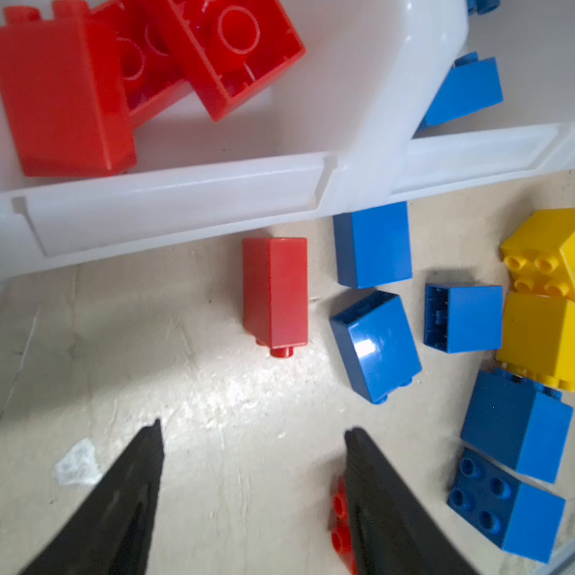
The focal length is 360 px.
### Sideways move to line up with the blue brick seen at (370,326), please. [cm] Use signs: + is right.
5

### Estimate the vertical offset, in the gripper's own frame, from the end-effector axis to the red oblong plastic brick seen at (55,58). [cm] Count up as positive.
9

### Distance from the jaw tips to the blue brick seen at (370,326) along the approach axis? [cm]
7

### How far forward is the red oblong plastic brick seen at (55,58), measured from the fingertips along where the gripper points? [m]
0.05

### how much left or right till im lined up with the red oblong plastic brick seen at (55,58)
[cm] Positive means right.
-5

